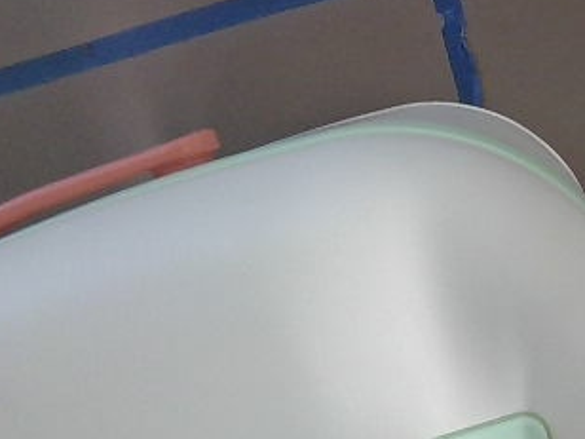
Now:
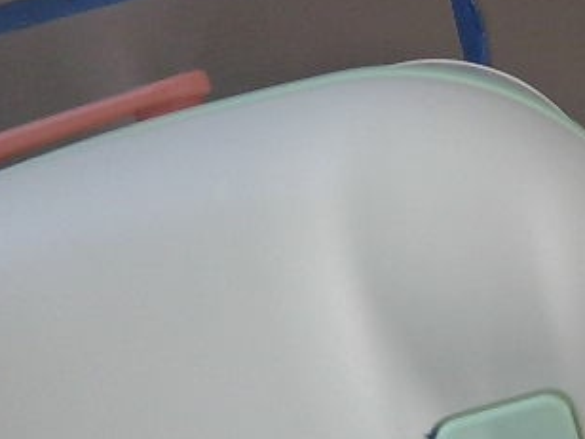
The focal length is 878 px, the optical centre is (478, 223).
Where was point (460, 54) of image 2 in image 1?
[455, 94]
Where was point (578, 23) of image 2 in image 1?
[565, 62]
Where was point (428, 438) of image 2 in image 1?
out of view
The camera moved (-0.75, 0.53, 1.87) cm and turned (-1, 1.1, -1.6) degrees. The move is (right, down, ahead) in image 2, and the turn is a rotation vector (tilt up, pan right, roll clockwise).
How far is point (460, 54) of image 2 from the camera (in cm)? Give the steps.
Same point in image 1: (455, 94)
Lens distortion: small
With the camera's turn undone = (455, 94) rotated by (1, -1.1, 1.6) degrees = (442, 77)
Disparity in y = 77 - 54 = 23 px
Pixels from centre = 77 - 223 = -146 px
Depth = (focal length * move down - pixels from centre * move ahead) / disparity = (878 * 0.53 - (-146) * 1.87) / 23 = (465.34 - (-273.02)) / 23 = 738.36 / 23 = 32.1 cm
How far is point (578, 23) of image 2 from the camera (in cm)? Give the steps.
Same point in image 1: (565, 62)
Lens distortion: small
With the camera's turn undone = (565, 62) rotated by (1, -1.1, 1.6) degrees = (553, 49)
Disparity in y = 49 - 23 = 26 px
Pixels from centre = 49 - 223 = -174 px
Depth = (focal length * move down - pixels from centre * move ahead) / disparity = (878 * 0.53 - (-174) * 1.87) / 26 = (465.34 - (-325.38)) / 26 = 790.72 / 26 = 30.4 cm
